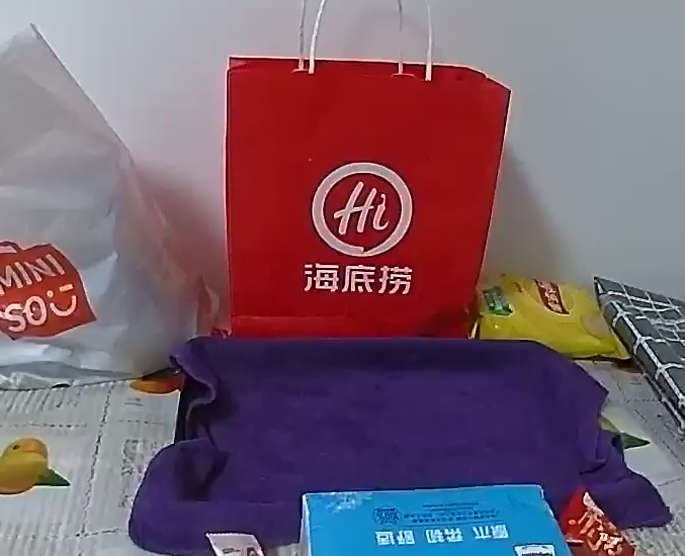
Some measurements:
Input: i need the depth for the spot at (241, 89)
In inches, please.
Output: about 18.3 in
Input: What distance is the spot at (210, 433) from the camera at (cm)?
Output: about 46.8 cm
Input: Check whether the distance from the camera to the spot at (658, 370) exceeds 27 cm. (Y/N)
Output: Y
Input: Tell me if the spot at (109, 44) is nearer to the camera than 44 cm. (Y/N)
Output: N
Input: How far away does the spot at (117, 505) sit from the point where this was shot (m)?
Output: about 0.396 m
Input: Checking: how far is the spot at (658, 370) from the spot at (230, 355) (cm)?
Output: about 40.2 cm
